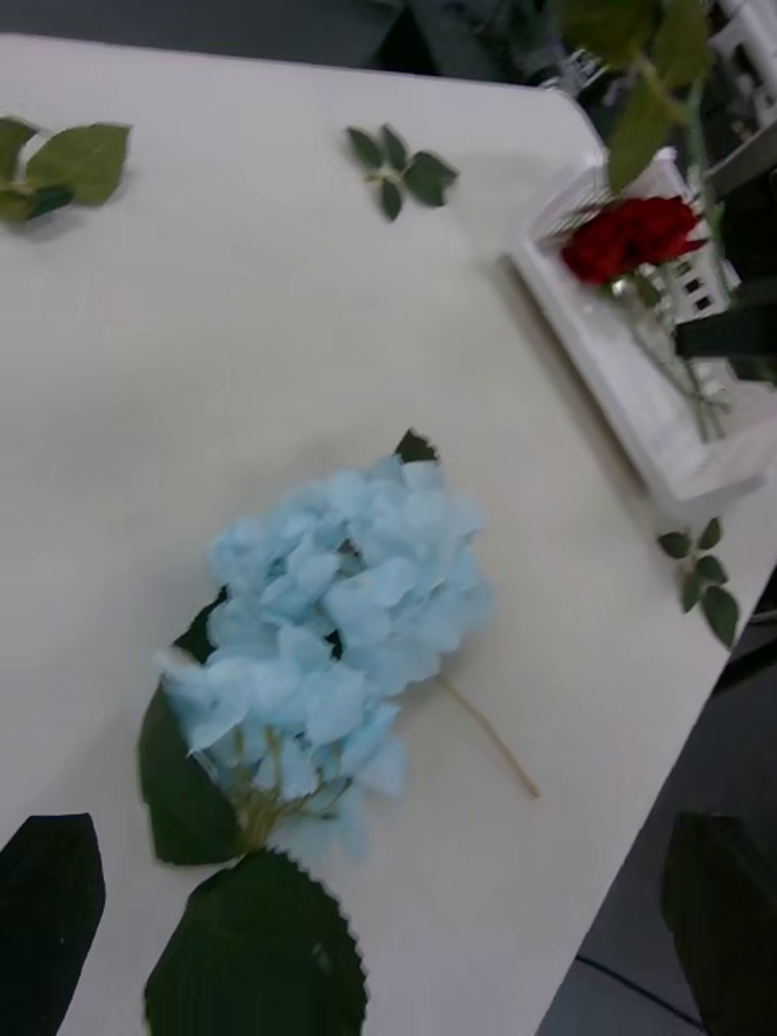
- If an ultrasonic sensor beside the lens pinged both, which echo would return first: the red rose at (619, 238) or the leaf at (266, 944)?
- the leaf
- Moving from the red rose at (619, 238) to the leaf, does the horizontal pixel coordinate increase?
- no
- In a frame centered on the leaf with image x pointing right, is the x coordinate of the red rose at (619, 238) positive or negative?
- positive
